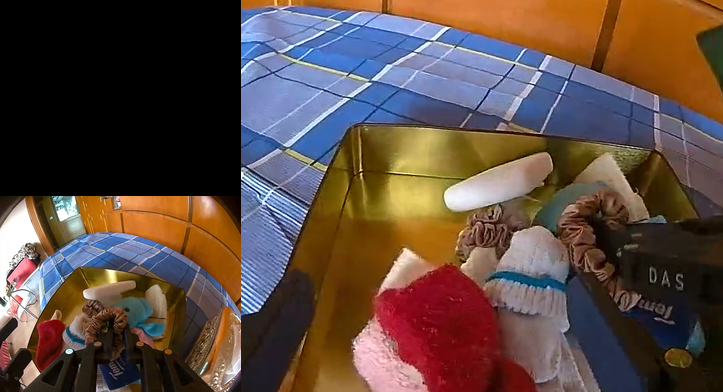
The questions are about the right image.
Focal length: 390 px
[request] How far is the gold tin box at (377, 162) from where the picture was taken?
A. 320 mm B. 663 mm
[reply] A
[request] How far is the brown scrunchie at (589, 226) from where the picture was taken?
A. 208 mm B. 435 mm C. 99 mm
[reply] A
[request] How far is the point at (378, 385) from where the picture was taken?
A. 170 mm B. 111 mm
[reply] A
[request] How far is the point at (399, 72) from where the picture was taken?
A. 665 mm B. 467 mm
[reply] B
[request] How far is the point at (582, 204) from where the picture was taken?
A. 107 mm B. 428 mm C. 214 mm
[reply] C
